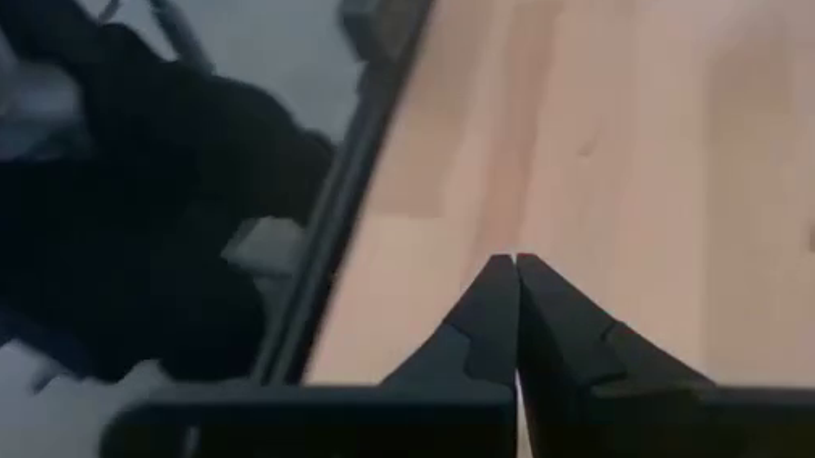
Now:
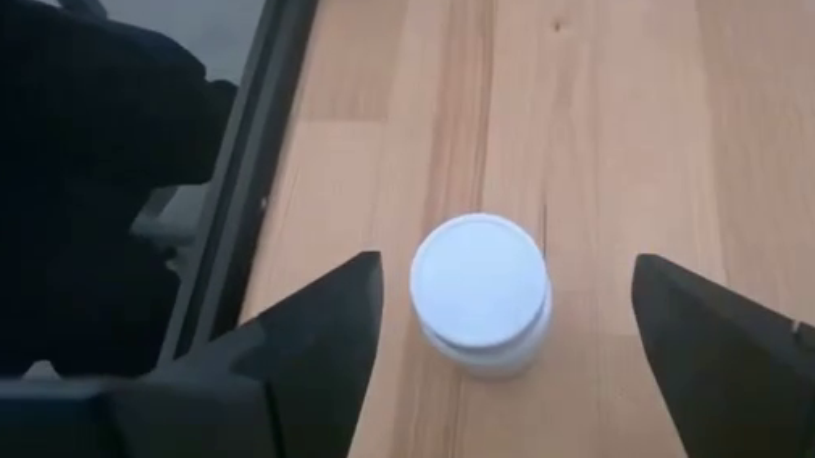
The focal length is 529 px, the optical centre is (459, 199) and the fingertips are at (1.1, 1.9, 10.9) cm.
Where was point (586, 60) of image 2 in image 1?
[605, 184]
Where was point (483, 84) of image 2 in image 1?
[519, 196]
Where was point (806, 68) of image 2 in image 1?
[796, 209]
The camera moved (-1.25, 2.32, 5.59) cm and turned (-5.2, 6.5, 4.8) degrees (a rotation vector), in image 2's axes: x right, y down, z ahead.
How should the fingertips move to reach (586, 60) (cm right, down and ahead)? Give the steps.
Same point in image 1: (605, 184)
Lens distortion: small
Without the rotation = (605, 184) rotated by (5.2, -6.5, -4.8) degrees = (539, 127)
Disparity in y = 127 - 60 = 67 px
Pixels from centre = 127 - 199 = -72 px
Depth = (focal length * move down - pixels from centre * move ahead) / disparity = (529 * 2.32 - (-72) * 5.59) / 67 = (1227.28 - (-402.48)) / 67 = 1629.76 / 67 = 24.3 cm
Right of the camera = (x - centre x) * depth / focal length = (586 - 459) * 24.3 / 529 = 5.8 cm
Down from the camera = (y - centre y) * depth / focal length = (60 - 199) * 24.3 / 529 = -6.4 cm
Offset = (right, down, depth) - fingertips = (5.8, -6.4, 24.3) - (1.1, 1.9, 10.9) = (4.7, -8.3, 13.4) cm
Between the fingers? no
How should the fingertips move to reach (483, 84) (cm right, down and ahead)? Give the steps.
Same point in image 1: (519, 196)
Lens distortion: small
Without the rotation = (519, 196) rotated by (5.2, -6.5, -4.8) degrees = (456, 146)
Disparity in y = 146 - 84 = 62 px
Pixels from centre = 146 - 199 = -53 px
Depth = (focal length * move down - pixels from centre * move ahead) / disparity = (529 * 2.32 - (-53) * 5.59) / 62 = (1227.28 - (-296.27)) / 62 = 1523.55 / 62 = 24.6 cm
Right of the camera = (x - centre x) * depth / focal length = (483 - 459) * 24.6 / 529 = 1.1 cm
Down from the camera = (y - centre y) * depth / focal length = (84 - 199) * 24.6 / 529 = -5.3 cm
Offset = (right, down, depth) - fingertips = (1.1, -5.3, 24.6) - (1.1, 1.9, 10.9) = (0.0, -7.2, 13.7) cm
Between the fingers? no
